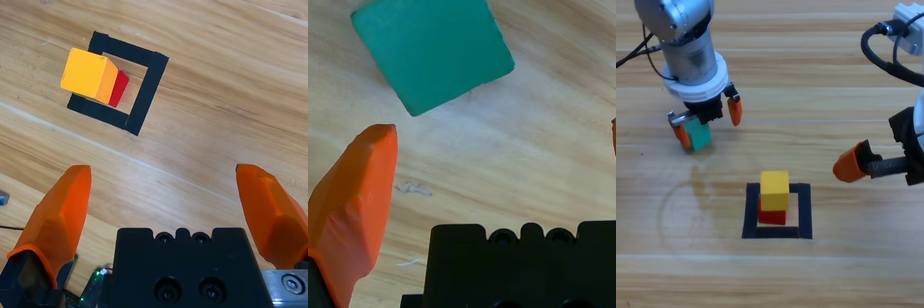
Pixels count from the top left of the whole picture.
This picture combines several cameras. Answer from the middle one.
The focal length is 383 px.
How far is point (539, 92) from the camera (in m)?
0.18
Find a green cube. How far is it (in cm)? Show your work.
Position in the image: (432, 34)
Opposite edges: (377, 63), (489, 7)
Span in the image = √((489 - 377)² + (63 - 7)²) = 125 px
Real span ≈ 4.0 cm
Depth = focal length × real span / span in the image = 383 × 4.0 / 125 = 12.3 cm
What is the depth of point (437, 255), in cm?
7.5
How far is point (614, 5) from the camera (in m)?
0.16
